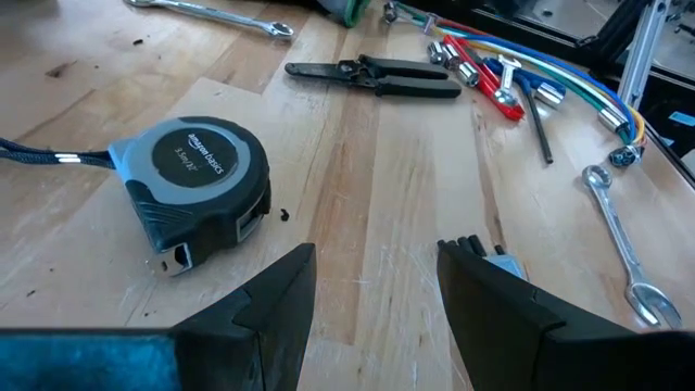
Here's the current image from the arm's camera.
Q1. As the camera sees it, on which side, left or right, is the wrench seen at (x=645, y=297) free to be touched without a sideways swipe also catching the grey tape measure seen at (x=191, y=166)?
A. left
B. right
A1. B.

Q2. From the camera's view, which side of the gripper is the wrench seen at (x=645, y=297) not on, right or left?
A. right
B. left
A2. B.

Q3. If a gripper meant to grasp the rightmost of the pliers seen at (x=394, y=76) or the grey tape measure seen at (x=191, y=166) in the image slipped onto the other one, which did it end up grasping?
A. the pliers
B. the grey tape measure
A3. B.

